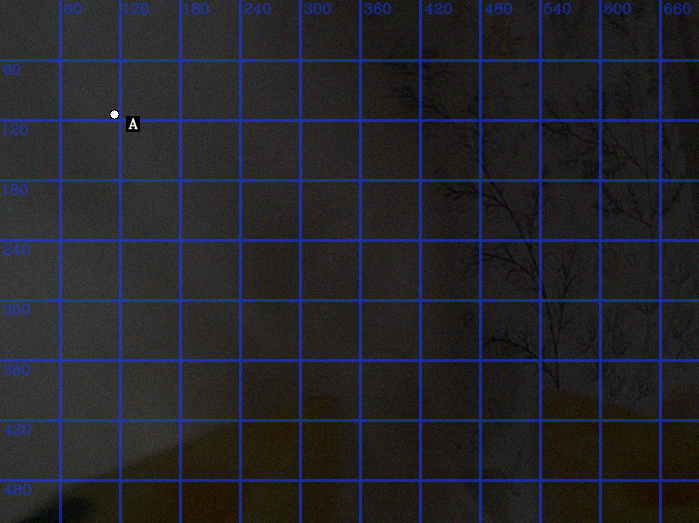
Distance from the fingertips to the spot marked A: 4 in.
